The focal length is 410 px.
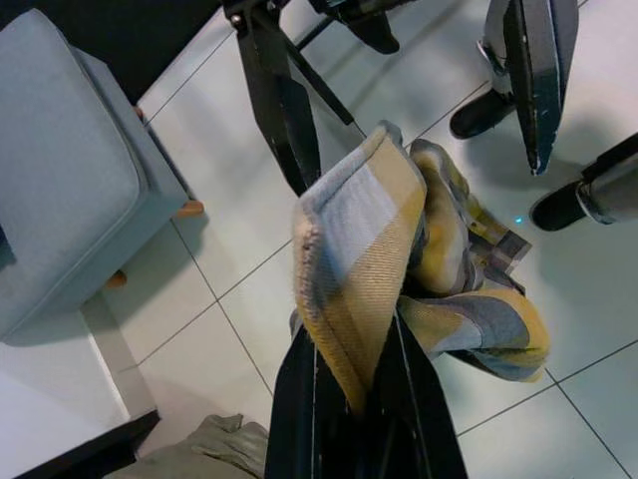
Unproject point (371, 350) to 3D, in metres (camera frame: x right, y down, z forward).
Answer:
(0.009, 0.020, 0.070)

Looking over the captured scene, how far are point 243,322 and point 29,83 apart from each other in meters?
0.685

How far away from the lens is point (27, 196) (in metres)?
0.795

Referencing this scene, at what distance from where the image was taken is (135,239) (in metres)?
0.853

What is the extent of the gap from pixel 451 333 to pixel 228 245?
953 mm

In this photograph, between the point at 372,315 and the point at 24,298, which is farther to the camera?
the point at 24,298

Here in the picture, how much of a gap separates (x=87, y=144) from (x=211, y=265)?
1.309 feet

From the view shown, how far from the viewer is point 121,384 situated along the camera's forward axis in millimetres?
1076

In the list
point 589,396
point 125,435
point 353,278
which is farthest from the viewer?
point 125,435

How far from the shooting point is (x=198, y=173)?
1.067m

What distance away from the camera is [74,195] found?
0.761 metres

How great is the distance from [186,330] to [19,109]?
61.3cm

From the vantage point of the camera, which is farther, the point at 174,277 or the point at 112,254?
the point at 174,277

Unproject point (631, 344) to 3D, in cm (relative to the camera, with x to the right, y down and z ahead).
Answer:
(56.7, 19.7, 72.4)

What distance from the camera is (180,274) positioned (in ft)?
3.508

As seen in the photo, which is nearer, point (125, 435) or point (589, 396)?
point (589, 396)

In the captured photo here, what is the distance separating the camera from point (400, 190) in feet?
0.292

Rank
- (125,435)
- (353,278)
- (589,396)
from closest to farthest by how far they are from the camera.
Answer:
(353,278), (589,396), (125,435)

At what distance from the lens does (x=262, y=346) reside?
3.217ft

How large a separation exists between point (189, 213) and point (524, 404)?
33.63 inches

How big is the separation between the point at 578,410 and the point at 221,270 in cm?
82.3

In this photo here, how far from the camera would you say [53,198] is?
77.6cm

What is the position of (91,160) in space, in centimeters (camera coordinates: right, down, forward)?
(-43.6, -14.5, 77.3)
